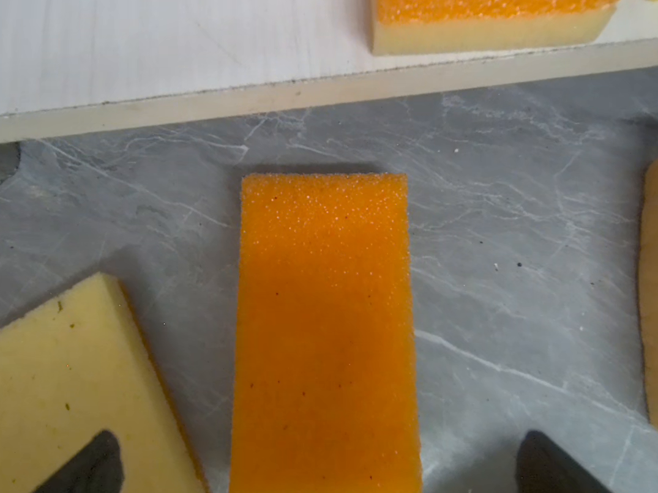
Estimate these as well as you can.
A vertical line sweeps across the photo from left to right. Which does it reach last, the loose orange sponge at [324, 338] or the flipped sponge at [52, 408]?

the loose orange sponge

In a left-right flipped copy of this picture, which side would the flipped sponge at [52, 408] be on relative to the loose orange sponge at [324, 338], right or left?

right

